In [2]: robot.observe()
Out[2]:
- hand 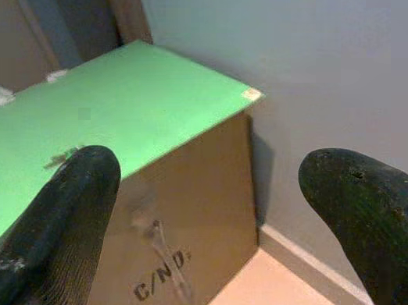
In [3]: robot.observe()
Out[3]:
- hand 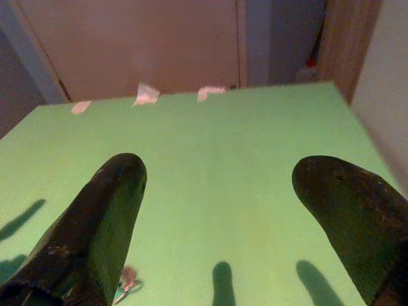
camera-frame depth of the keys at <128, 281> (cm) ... 22.7
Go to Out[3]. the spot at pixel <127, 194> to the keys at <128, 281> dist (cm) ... 18.2
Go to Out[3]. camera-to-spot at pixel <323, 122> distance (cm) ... 36.5
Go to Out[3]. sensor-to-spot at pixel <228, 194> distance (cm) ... 28.6
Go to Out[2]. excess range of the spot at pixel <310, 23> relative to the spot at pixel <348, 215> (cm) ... 35.0
